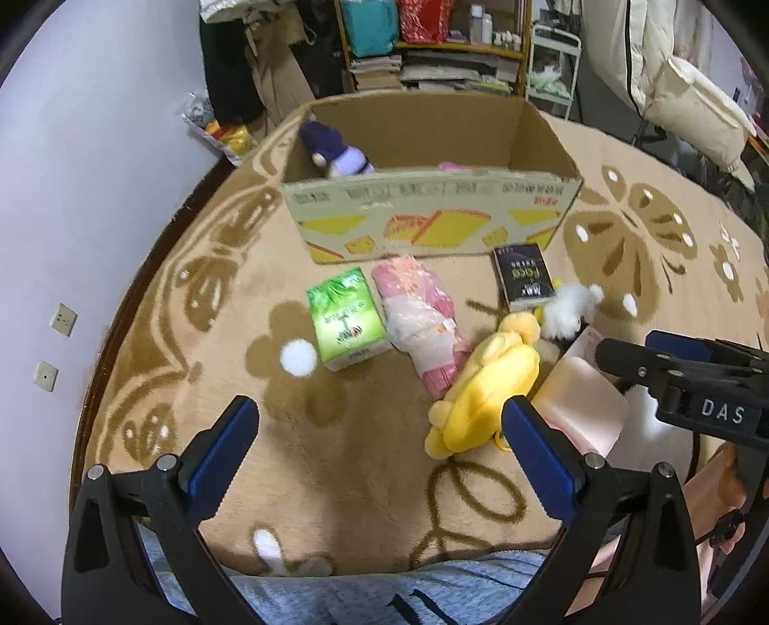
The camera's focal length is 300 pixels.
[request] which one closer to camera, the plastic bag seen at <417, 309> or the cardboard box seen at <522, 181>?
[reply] the cardboard box
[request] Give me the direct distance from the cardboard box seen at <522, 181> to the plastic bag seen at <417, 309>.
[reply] about 13.3 cm
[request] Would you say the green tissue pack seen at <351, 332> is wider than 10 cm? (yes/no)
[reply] no
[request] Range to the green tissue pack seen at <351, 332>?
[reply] about 22.3 cm
